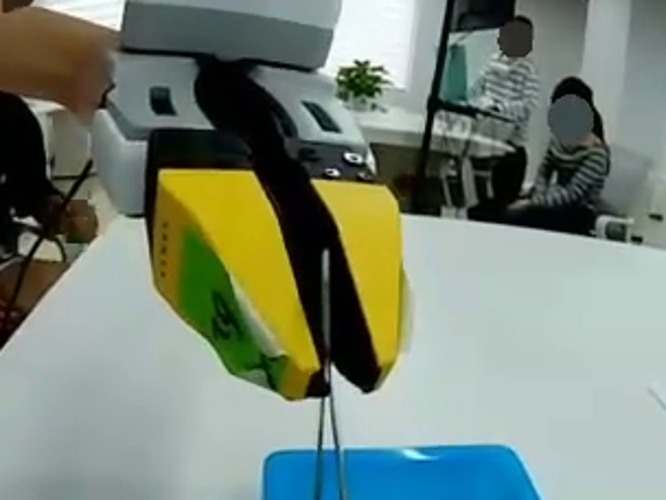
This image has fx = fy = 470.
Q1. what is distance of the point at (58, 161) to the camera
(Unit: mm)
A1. Close to 3558 mm.

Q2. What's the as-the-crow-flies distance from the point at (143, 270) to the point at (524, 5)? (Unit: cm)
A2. 481.1 cm

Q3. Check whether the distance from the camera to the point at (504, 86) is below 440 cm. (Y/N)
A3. Y

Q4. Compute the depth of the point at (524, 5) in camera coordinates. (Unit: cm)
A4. I'd say 395.2 cm.

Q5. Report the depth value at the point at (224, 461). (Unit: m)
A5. Estimated at 0.237 m.

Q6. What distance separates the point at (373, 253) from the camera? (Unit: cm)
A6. The point at (373, 253) sits about 9.0 cm away.

